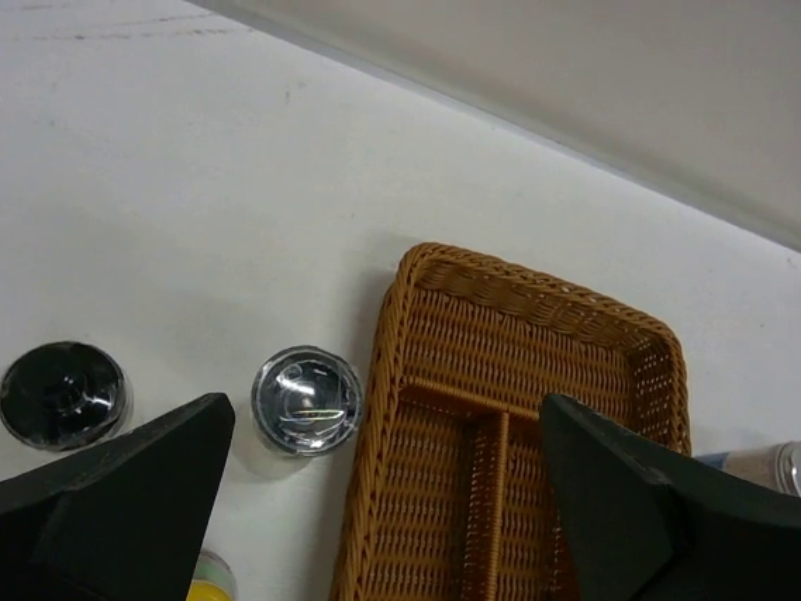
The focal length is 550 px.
Check whether the brown wicker tray at pixel (x=453, y=580) lies right of the TCP. Return a boolean.
True

Along the approach axis, how far is the brown wicker tray at pixel (x=453, y=580) ahead of the jaws? (in m) Number only.
0.046

